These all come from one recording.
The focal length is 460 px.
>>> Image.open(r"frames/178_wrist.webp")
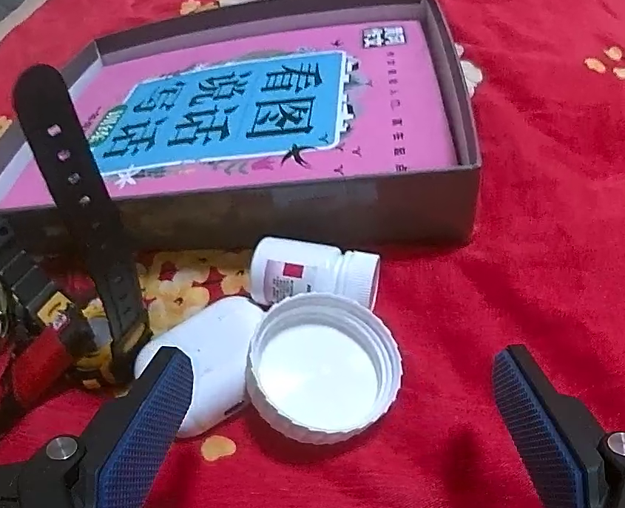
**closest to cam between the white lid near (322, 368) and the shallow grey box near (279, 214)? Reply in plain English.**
Looks like the white lid.

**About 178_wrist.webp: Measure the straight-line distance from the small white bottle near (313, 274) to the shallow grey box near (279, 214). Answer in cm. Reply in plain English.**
About 3.3 cm.

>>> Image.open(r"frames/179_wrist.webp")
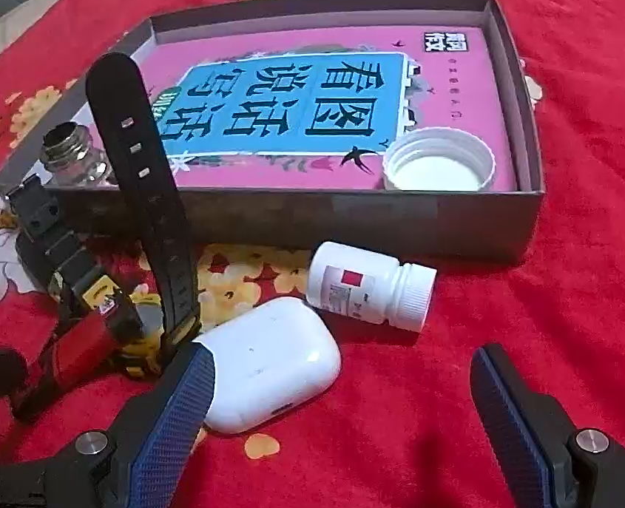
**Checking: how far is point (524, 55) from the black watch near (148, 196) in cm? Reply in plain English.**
About 28.2 cm apart.

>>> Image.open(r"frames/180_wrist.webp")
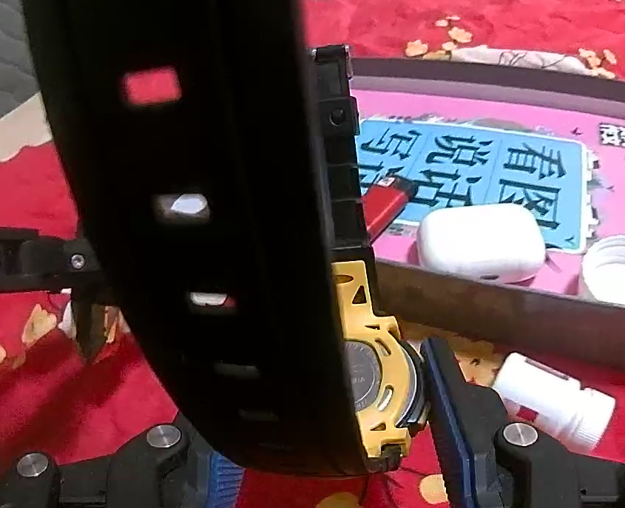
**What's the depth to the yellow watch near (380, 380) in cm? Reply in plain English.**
10.2 cm.

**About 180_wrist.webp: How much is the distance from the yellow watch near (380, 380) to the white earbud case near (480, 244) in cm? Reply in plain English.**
Close to 11.0 cm.

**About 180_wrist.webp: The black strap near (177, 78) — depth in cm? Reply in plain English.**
Maybe 3.5 cm.

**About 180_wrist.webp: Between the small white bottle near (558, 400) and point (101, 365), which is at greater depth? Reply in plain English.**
Point (101, 365) is the farther one.

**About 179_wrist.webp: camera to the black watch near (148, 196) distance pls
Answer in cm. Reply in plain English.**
Around 12.6 cm.

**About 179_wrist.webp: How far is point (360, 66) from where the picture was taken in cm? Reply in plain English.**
I'd estimate 28.5 cm.

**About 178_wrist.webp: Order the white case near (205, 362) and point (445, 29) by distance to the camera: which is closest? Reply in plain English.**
The white case near (205, 362) is closer.

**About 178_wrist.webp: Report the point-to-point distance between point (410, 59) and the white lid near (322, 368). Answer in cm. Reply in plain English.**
Approximately 21.4 cm.

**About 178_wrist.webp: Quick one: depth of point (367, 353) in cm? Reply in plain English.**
Somewhere near 15.0 cm.

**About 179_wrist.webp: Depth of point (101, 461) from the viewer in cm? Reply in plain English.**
About 7.2 cm from the camera.

